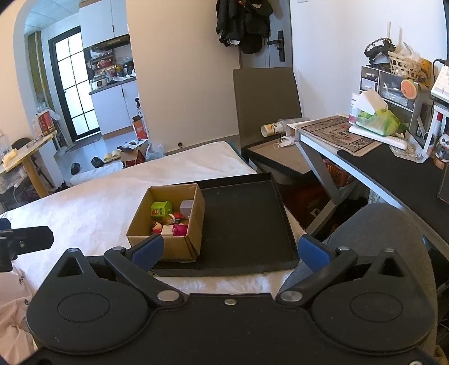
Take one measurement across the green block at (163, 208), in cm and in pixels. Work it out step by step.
Real span ~ 6.1 cm
Edges: (151, 210), (172, 208)
Span in pixels = sqrt((172 - 151)**2 + (210 - 208)**2) = 21 px
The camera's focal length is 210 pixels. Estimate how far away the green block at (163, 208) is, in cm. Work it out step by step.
Distance from the camera = focal length * real span / span in pixels = 210 * 6.1 / 21 = 61.0 cm
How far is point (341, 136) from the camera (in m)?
0.46
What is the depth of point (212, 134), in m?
1.96
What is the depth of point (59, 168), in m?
2.09
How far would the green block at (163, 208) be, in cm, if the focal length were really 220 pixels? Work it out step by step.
Distance from the camera = focal length * real span / span in pixels = 220 * 6.1 / 21 = 63.9 cm
